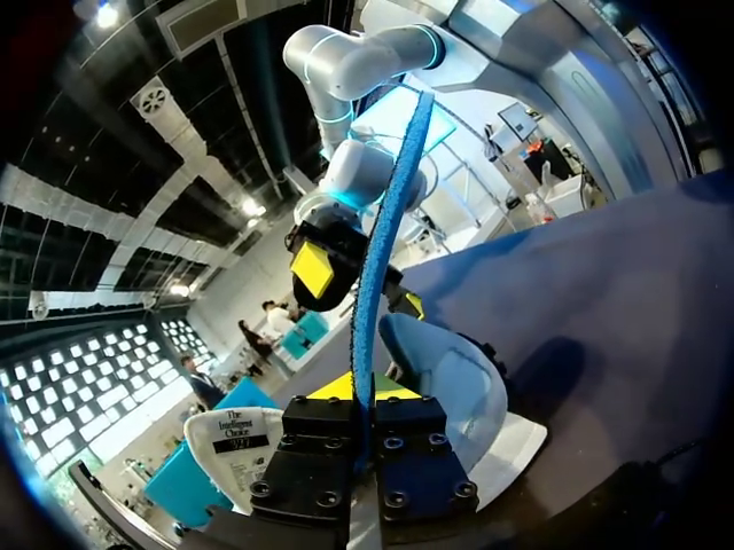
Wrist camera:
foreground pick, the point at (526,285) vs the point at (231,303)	the point at (526,285)
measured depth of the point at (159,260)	478.9 centimeters
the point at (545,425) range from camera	10.2 centimeters
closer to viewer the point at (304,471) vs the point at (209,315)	the point at (304,471)
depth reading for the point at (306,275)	17.3 centimeters
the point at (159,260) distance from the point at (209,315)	238.6 centimeters
